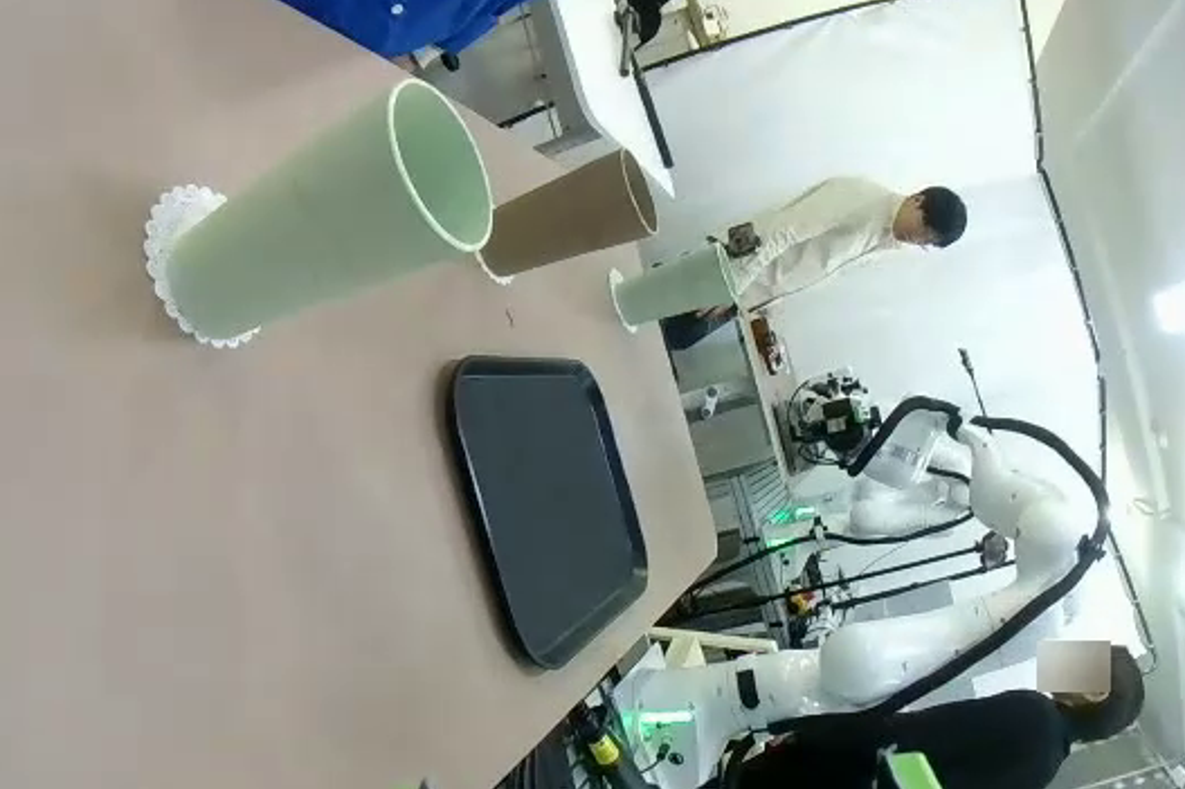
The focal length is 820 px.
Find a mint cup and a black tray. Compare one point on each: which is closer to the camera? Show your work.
Mint cup: pixel (385, 196), depth ~ 30.3 cm
Black tray: pixel (549, 493), depth ~ 78.5 cm
Comparison: 30.3 < 78.5
Closer to the camera: mint cup
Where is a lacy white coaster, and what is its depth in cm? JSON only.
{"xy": [185, 203], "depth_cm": 36.2}
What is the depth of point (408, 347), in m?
0.582
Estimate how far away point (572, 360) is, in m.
0.882
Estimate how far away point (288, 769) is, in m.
0.355
